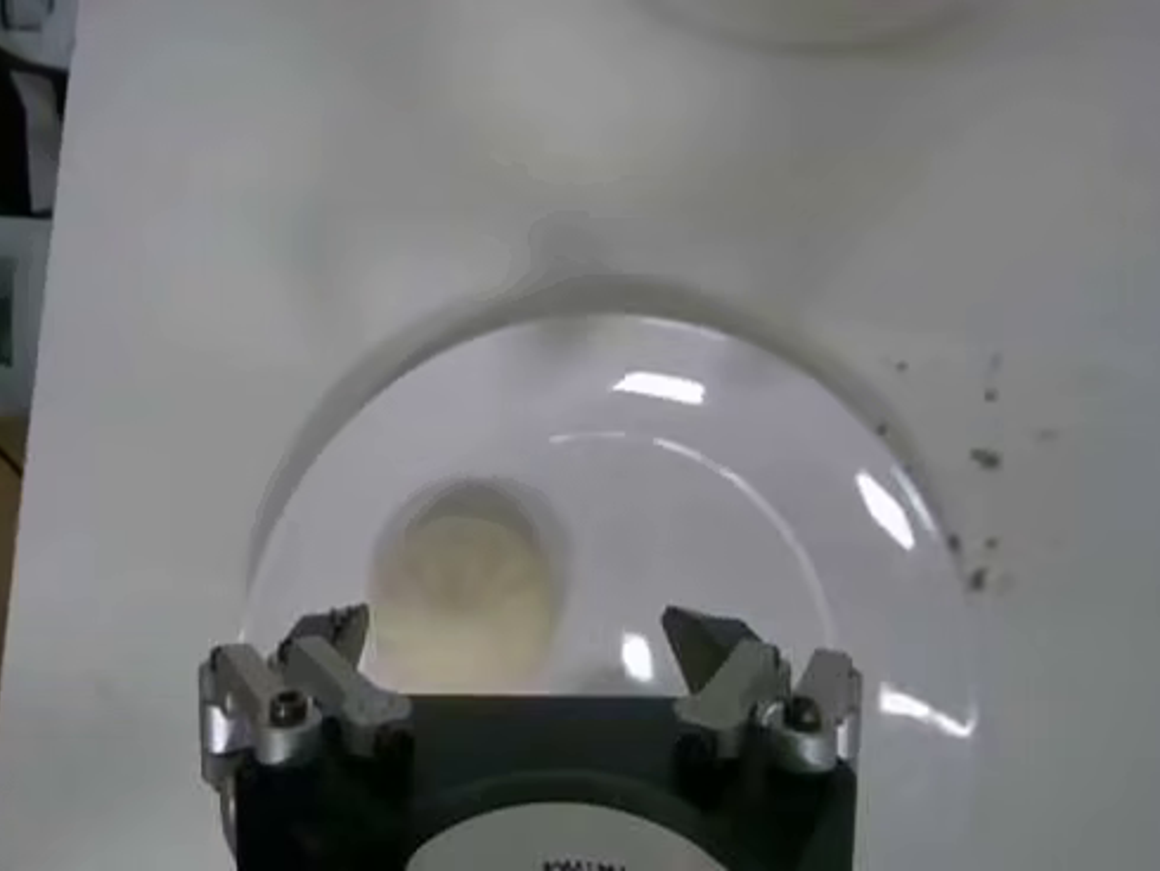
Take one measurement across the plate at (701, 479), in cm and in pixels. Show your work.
True span ~ 29.2 cm
Opposite edges: (340, 432), (969, 663)
Span in the image = sqrt((969 - 340)**2 + (663 - 432)**2) = 670 px
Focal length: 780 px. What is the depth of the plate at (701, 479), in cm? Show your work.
Depth = focal length * true span / span in the image = 780 * 29.2 / 670 = 34.0 cm
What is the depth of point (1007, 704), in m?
0.353
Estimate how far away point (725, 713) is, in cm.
15.4
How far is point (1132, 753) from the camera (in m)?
0.352
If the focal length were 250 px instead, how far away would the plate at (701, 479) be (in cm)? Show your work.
Depth = focal length * true span / span in the image = 250 * 29.2 / 670 = 10.9 cm
